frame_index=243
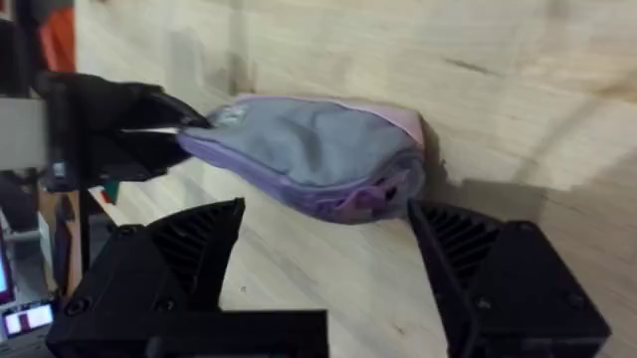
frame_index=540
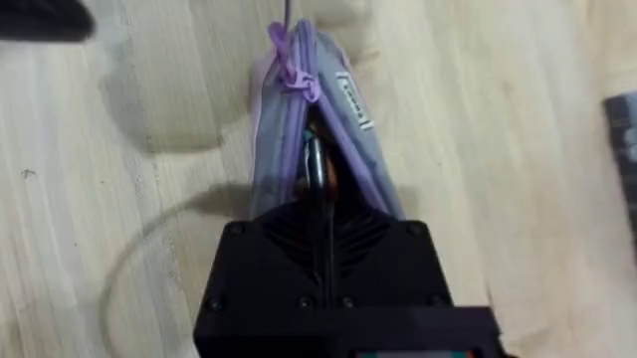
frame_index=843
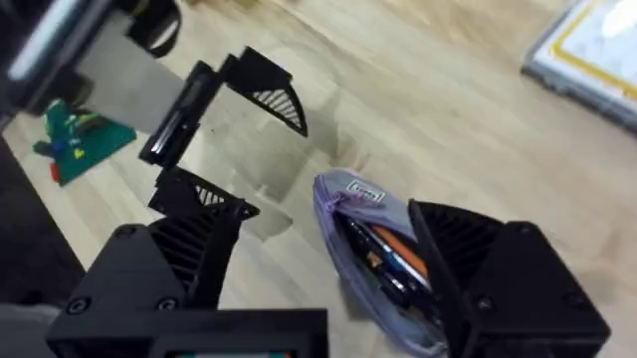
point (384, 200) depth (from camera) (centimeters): 38.4
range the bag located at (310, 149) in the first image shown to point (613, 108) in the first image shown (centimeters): 16.7
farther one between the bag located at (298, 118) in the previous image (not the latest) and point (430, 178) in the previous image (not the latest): point (430, 178) in the previous image (not the latest)
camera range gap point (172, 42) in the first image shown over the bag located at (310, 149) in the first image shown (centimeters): 25.2
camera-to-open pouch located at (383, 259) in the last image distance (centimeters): 38.8
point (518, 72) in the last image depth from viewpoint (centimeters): 43.6
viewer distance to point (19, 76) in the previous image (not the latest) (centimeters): 25.5
